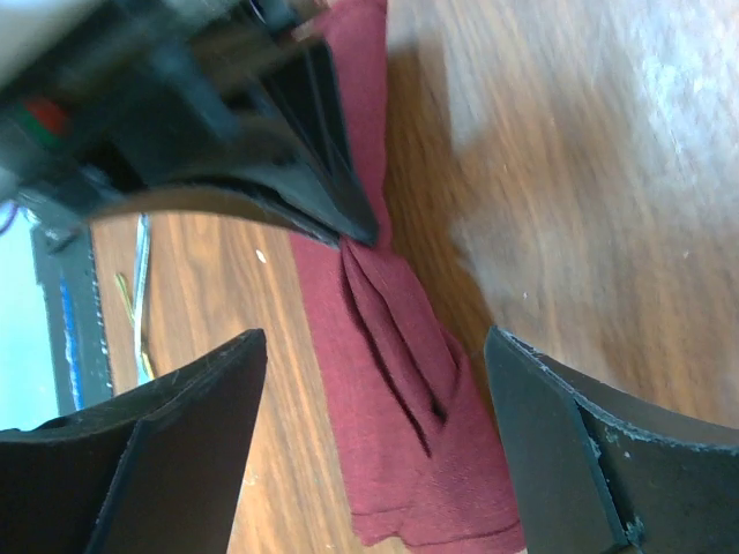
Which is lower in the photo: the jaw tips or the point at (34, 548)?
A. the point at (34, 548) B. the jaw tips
A
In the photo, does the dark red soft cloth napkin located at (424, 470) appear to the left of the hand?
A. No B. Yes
A
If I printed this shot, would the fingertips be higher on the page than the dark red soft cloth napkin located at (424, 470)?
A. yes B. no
A
